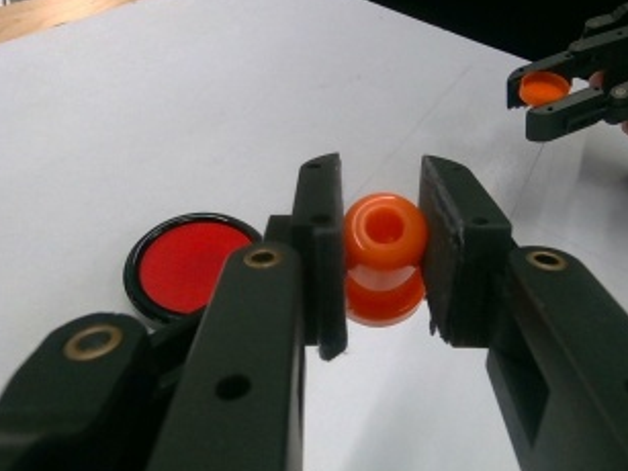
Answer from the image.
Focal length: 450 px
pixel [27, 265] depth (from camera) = 8.8 in
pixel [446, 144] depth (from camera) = 12.9 in
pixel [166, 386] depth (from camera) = 2.6 in
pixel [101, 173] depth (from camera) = 10.6 in
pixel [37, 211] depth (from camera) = 9.7 in
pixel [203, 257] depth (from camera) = 8.7 in
